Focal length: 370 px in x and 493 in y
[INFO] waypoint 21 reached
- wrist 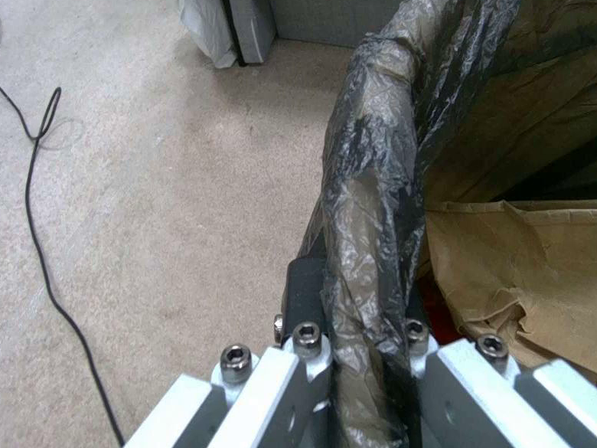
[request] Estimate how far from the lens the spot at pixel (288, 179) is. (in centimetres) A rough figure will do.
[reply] roughly 65 cm
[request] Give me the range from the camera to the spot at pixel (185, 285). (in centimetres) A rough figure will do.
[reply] roughly 57 cm
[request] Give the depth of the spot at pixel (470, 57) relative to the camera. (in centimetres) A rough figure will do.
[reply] roughly 16 cm
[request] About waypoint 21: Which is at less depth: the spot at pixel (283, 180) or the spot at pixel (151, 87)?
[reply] the spot at pixel (283, 180)
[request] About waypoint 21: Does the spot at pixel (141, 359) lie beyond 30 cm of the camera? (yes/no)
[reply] yes
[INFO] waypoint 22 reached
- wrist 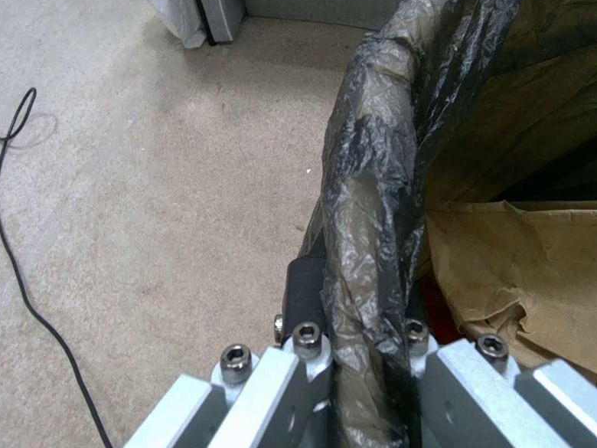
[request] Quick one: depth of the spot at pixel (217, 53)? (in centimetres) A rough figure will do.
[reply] roughly 81 cm
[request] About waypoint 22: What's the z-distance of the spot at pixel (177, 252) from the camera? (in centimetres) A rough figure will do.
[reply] roughly 58 cm
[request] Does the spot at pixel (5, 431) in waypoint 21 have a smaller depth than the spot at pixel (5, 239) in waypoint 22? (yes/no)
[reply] yes
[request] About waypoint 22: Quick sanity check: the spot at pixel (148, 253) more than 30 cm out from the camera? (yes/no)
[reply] yes
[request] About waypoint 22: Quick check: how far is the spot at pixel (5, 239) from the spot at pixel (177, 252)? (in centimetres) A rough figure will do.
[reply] roughly 32 cm
